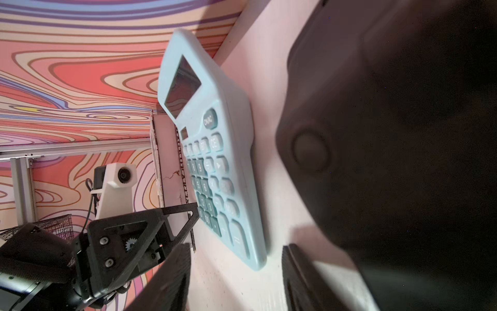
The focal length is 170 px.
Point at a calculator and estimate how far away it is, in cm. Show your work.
Location: (206, 104)
Opposite edges: (178, 29), (262, 266)
Size in pixels = √((262 - 178)² + (266 - 29)²) = 251 px
True size ≈ 14.5 cm
Distance from the camera = focal length · true size / size in pixels = 170 · 14.5 / 251 = 9.8 cm
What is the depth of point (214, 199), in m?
0.134
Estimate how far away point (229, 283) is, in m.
0.191
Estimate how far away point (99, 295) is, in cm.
16.9
